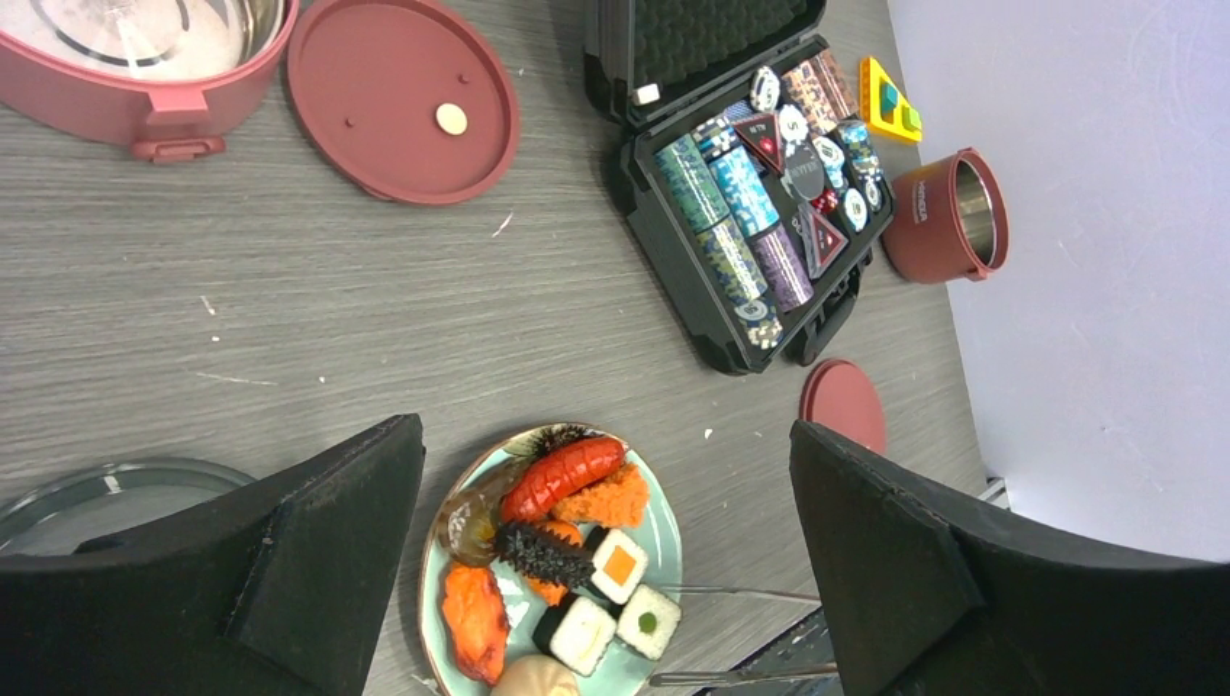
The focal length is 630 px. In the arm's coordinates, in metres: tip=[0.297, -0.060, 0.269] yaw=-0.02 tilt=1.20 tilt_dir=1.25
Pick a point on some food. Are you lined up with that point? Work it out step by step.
Food: at (472, 608)
Going straight down, the gripper lands at: (333, 467)
Gap right in the picture ≈ 0.076 m
Gap up in the picture ≈ -0.078 m
Picture right, in the arm's axes = (cos(yaw), sin(yaw)) = (cos(-0.02), sin(-0.02)) = (1.000, -0.020)
Picture up, in the arm's axes = (-sin(yaw), cos(yaw)) = (0.020, 1.000)
Move = gap right × picture right + gap up × picture up = 0.076 × (1.000, -0.020) + (-0.078) × (0.020, 1.000) = (0.074, -0.080) m
Goal = tip + move = (0.297, -0.060) + (0.074, -0.080) = (0.371, -0.140) m
Length of the move = √(0.074² + (-0.080)²) = 0.109 m
Lined up (within 0.02 m)? 0.109 ≥ 0.02, so no
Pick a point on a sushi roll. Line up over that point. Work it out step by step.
Sushi roll: at (575, 631)
Going straight down, the gripper lands at: (333, 467)
Gap right in the picture ≈ 0.146 m
Gap up in the picture ≈ -0.098 m
Picture right, in the arm's axes = (cos(yaw), sin(yaw)) = (cos(-0.02), sin(-0.02)) = (1.000, -0.020)
Picture up, in the arm's axes = (-sin(yaw), cos(yaw)) = (0.020, 1.000)
Move = gap right × picture right + gap up × picture up = 0.146 × (1.000, -0.020) + (-0.098) × (0.020, 1.000) = (0.144, -0.101) m
Goal = tip + move = (0.297, -0.060) + (0.144, -0.101) = (0.441, -0.161) m
Length of the move = √(0.144² + (-0.101)²) = 0.176 m
Lined up to begin with (within 0.02 m)? 0.176 ≥ 0.02, so no
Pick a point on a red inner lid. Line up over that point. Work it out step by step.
Red inner lid: at (390, 58)
Going straight down, the gripper lands at: (333, 467)
Gap right in the picture ≈ 0.006 m
Gap up in the picture ≈ 0.256 m
Picture right, in the arm's axes = (cos(yaw), sin(yaw)) = (cos(-0.02), sin(-0.02)) = (1.000, -0.020)
Picture up, in the arm's axes = (-sin(yaw), cos(yaw)) = (0.020, 1.000)
Move = gap right × picture right + gap up × picture up = 0.006 × (1.000, -0.020) + 0.256 × (0.020, 1.000) = (0.011, 0.256) m
Goal = tip + move = (0.297, -0.060) + (0.011, 0.256) = (0.308, 0.196) m
Length of the move = √(0.011² + 0.256²) = 0.256 m
Lined up to begin with (within 0.02 m)? 0.256 ≥ 0.02, so no
